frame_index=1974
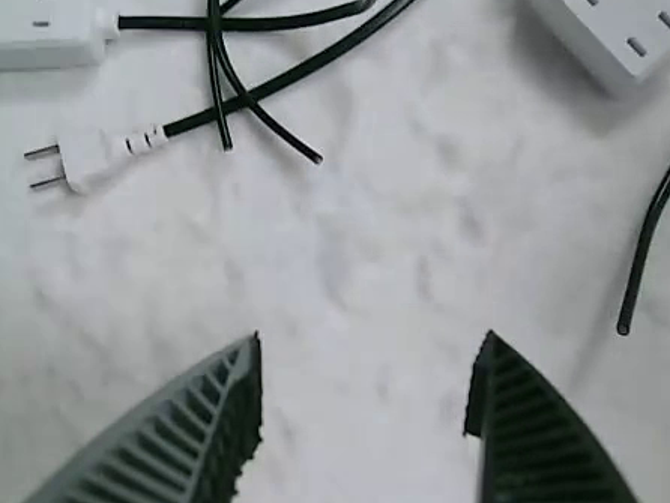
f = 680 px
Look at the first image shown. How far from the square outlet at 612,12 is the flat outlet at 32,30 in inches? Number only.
7.9

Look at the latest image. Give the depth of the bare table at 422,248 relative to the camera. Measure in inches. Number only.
9.0

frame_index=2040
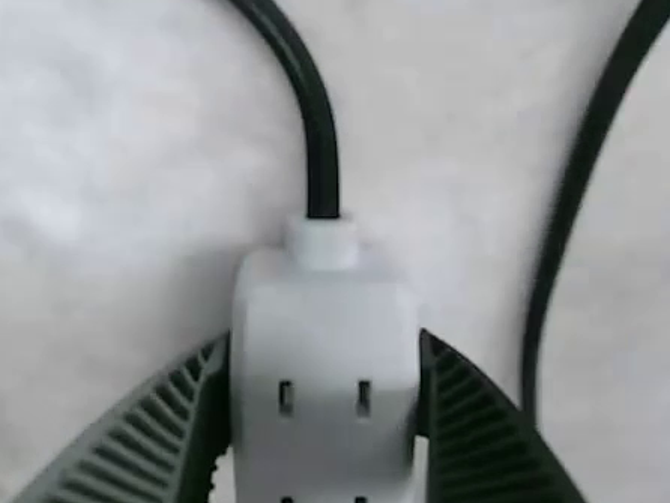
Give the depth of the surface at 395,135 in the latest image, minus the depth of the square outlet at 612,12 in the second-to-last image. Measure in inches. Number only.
-4.2

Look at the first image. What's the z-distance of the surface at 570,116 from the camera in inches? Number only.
9.1

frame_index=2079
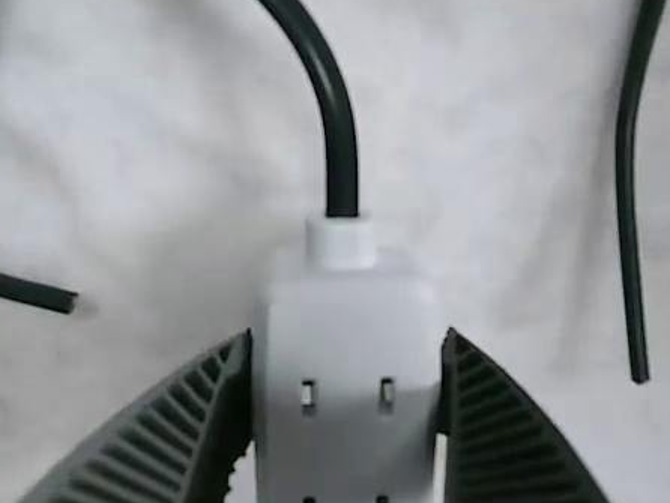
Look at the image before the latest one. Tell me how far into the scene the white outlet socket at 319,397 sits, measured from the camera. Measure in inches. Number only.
4.1

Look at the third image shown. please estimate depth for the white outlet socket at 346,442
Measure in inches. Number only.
4.3

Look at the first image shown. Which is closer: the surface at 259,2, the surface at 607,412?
surface at 607,412

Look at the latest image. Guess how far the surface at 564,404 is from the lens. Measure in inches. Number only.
6.6

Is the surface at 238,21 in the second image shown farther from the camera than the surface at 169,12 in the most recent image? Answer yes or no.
No

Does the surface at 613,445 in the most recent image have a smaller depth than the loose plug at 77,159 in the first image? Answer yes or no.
Yes

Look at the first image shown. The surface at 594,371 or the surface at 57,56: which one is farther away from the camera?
surface at 57,56

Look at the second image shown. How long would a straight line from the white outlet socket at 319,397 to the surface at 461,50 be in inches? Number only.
2.2

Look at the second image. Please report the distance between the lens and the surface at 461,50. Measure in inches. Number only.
3.9

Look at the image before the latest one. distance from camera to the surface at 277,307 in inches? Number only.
3.9

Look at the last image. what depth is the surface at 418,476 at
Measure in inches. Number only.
4.3

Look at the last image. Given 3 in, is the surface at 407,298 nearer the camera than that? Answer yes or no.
No

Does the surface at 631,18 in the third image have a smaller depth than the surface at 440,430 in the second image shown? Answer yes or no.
No

